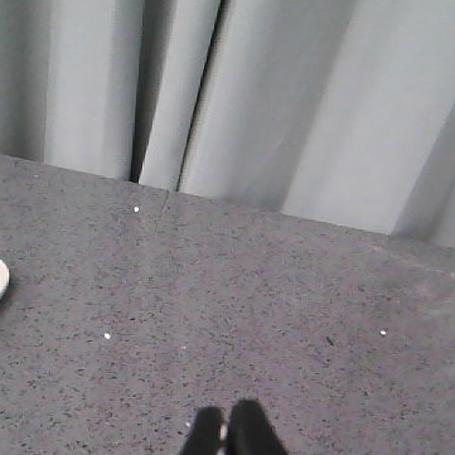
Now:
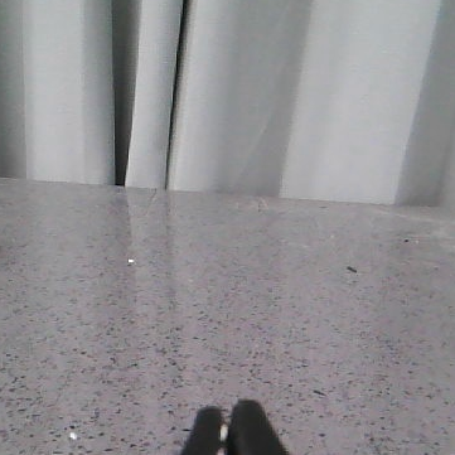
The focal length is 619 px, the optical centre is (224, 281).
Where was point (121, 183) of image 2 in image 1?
[136, 178]
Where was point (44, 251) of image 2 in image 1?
[58, 289]
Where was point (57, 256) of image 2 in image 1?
[69, 297]
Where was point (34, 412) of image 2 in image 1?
out of view
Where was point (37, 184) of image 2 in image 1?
[56, 172]
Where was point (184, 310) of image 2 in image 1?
[174, 390]
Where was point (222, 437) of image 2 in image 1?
on the gripper
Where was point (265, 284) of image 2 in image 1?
[250, 355]
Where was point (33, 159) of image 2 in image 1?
[53, 138]
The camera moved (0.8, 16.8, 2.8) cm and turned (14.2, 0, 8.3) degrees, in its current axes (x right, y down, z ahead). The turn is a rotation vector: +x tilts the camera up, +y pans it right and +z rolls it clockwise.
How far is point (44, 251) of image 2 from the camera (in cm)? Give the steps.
Match in image 1: (58, 289)
Lens distortion: small
Corrected for the turn = (58, 289) rotated by (-14.2, 0, -8.3) degrees = (66, 471)
Parallax in y = 471 - 251 = 220 px
Pixels from centre = 471 - 281 = 190 px
Depth = (focal length * move down - pixels from centre * move ahead) / parallax = (619 * 16.8 - 190 * 2.8) / 220 = (10399.2 - 532) / 220 = 9867.2 / 220 = 44.9 cm
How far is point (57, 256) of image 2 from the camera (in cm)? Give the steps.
Match in image 1: (69, 297)
Lens distortion: small
Corrected for the turn = (69, 297) rotated by (-14.2, 0, -8.3) degrees = (78, 478)
Parallax in y = 478 - 256 = 222 px
Pixels from centre = 478 - 281 = 197 px
Depth = (focal length * move down - pixels from centre * move ahead) / parallax = (619 * 16.8 - 197 * 2.8) / 222 = (10399.2 - 551.6) / 222 = 9847.6 / 222 = 44.4 cm
